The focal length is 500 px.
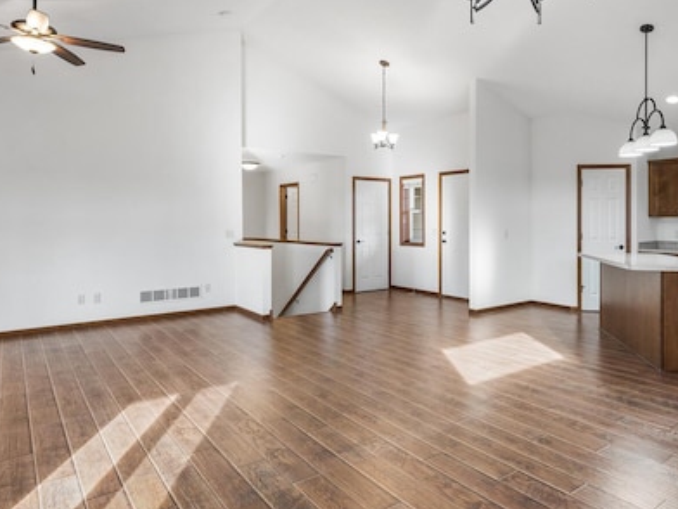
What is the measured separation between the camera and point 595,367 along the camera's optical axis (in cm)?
429

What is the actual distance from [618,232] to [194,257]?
583 centimetres

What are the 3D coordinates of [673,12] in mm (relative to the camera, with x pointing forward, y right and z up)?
(3996, 2911, 2099)

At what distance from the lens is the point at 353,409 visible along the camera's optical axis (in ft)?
11.7

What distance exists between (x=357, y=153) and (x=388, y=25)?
324 cm

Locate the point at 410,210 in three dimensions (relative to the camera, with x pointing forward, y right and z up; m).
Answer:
(9.07, 1.33, 0.82)

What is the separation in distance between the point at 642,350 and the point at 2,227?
6.76 metres

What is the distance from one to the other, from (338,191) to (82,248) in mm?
4096

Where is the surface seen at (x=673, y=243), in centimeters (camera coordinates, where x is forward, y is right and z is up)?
(659, 466, 16)

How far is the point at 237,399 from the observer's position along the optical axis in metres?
3.85

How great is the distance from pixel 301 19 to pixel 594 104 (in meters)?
3.90

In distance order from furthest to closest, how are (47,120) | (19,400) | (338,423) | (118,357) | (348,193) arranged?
(348,193) > (47,120) > (118,357) > (19,400) > (338,423)

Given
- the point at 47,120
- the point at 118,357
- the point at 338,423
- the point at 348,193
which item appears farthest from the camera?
the point at 348,193

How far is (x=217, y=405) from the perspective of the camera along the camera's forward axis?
372cm

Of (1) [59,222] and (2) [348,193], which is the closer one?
(1) [59,222]

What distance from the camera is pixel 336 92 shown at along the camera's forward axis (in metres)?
8.24

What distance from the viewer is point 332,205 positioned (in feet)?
29.9

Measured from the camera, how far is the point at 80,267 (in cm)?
637

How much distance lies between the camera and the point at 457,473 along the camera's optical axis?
2.62 m

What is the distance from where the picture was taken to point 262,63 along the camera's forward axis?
24.7ft

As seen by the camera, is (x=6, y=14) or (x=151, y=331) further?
(x=151, y=331)

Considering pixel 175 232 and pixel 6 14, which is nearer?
pixel 6 14

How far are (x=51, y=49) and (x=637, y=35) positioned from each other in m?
5.14
